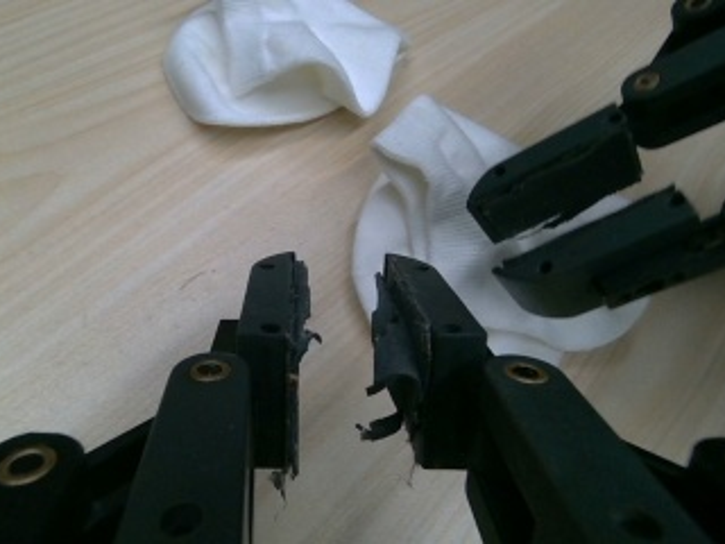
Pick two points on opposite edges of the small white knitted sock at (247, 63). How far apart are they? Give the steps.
Actual size ≈ 8.8 cm
Edges: (164, 63), (393, 63)
Apparent size = 393 - 164 = 229 px
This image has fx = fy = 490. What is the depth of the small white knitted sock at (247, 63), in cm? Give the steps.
Distance from the camera = focal length · actual size / apparent size = 490 · 8.8 / 229 = 18.8 cm
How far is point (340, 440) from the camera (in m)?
0.130
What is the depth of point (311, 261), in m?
0.158
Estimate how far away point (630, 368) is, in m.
0.153
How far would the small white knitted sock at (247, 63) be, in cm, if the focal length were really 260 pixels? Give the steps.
Distance from the camera = focal length · actual size / apparent size = 260 · 8.8 / 229 = 10.0 cm
